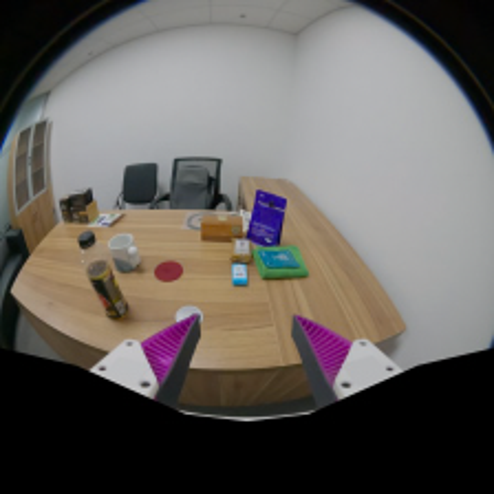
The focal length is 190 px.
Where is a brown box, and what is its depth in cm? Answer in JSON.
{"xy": [219, 226], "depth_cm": 68.9}
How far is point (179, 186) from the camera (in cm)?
142.3
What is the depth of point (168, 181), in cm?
177.7
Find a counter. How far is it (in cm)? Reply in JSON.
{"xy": [133, 316], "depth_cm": 40.0}
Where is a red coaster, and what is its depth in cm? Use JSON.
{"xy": [168, 270], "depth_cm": 55.9}
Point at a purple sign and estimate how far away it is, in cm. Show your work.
Location: (267, 221)
Endpoints: (253, 216), (281, 222)
Size in pixels = √((281 − 253)² + (222 − 216)²) = 29 px
True size ≈ 10.7 cm
Distance from the camera = focal length × true size / size in pixels = 190 × 10.7 / 29 = 70.1 cm
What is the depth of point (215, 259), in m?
0.635
